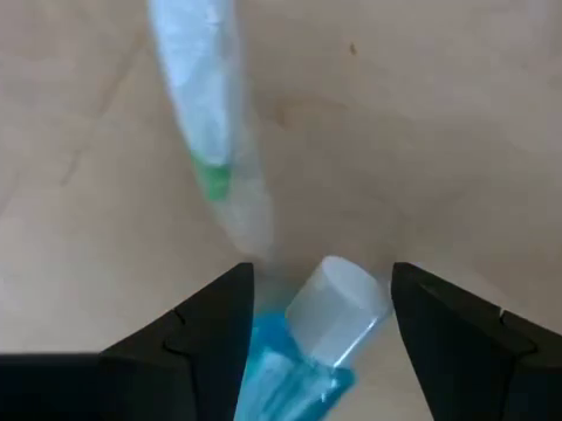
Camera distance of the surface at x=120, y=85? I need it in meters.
I'd estimate 0.092 meters.
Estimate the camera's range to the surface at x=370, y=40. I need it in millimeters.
Close to 89 millimeters.
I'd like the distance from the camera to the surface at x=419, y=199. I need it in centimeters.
It's 10.4 centimeters away.
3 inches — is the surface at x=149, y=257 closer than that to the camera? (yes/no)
No
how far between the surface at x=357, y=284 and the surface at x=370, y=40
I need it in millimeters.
Estimated: 66 millimeters.
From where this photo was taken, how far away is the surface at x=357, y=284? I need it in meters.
The depth is 0.110 meters.
